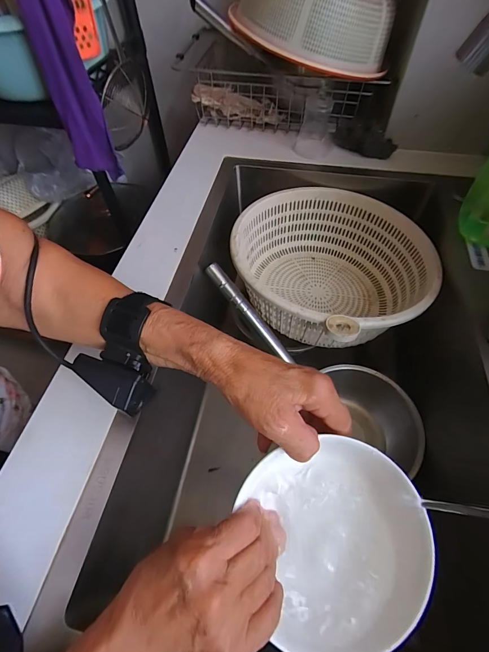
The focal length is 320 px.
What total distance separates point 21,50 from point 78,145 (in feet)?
0.460

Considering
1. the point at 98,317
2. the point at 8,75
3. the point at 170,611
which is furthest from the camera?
the point at 8,75

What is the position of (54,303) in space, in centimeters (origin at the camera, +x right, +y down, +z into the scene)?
(-16.5, -2.0, 28.2)

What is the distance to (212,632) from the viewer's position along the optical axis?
184mm

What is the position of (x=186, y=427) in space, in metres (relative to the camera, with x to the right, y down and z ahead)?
(-0.093, 0.164, 0.522)

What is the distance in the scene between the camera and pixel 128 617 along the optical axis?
0.661ft

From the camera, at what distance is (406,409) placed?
0.478 metres

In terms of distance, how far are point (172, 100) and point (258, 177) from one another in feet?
1.438

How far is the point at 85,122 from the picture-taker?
56.4 cm

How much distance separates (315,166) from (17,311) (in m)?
0.532

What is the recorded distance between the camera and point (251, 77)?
22.86 inches

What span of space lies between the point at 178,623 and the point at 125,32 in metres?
0.968

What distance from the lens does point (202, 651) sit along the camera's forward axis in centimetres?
19.1

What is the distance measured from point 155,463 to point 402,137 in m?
0.715

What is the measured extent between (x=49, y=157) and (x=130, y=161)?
0.866 ft

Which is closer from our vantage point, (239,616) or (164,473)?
(239,616)

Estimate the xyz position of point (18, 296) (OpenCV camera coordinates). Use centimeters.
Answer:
(-19.3, -2.5, 27.7)

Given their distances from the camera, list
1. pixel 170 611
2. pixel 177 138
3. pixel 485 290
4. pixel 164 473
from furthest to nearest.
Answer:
1. pixel 177 138
2. pixel 164 473
3. pixel 485 290
4. pixel 170 611

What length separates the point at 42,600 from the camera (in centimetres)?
24.2

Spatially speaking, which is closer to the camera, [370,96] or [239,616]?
[239,616]

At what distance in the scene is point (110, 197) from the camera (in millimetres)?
736

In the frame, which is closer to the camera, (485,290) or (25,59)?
(485,290)

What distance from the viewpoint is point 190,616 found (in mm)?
187
